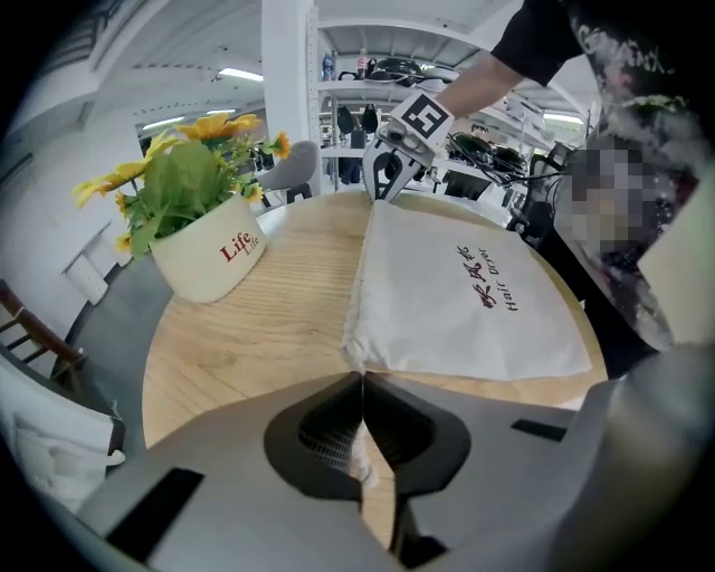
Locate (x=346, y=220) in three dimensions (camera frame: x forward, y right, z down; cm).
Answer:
(25.7, -2.3, -10.8)

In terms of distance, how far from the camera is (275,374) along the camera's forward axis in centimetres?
10.9

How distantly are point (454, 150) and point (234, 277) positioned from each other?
61.23 inches

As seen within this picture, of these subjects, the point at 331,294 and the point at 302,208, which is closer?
the point at 331,294

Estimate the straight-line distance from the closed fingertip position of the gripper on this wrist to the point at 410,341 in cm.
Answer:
3.3

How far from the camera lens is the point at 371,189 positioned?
0.265 metres

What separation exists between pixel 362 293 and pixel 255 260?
0.445 feet

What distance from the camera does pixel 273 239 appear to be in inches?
8.68

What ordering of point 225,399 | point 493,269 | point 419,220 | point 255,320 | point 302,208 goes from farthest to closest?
point 302,208 → point 419,220 → point 493,269 → point 255,320 → point 225,399

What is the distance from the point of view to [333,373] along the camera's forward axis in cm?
11.2

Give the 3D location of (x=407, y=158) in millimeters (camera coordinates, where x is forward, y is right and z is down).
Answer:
(237, 77, -218)

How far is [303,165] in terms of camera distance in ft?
2.664

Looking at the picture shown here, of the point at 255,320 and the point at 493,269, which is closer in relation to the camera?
the point at 255,320

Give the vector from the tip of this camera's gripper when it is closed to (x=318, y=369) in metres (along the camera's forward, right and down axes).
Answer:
(0.004, -0.038, 0.005)

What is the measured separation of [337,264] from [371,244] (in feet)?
0.146

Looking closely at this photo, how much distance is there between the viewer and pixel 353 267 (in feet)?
0.610

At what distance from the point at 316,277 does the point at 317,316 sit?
1.90 inches

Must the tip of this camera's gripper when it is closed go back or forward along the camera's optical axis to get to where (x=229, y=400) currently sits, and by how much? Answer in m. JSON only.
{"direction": "back", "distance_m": 0.019}

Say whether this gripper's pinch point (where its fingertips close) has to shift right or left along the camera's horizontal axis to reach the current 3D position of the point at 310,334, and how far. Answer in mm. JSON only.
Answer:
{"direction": "left", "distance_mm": 49}

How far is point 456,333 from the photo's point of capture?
0.410 feet

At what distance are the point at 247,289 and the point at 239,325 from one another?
0.142 ft

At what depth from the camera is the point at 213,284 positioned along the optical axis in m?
0.136

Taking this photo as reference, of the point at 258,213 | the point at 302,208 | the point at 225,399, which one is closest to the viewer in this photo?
the point at 225,399

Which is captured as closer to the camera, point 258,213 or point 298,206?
point 298,206

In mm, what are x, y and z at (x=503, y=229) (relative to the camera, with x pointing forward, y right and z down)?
(276, 291, -120)

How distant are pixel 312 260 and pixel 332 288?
51 mm

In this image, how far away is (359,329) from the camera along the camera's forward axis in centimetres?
11.0
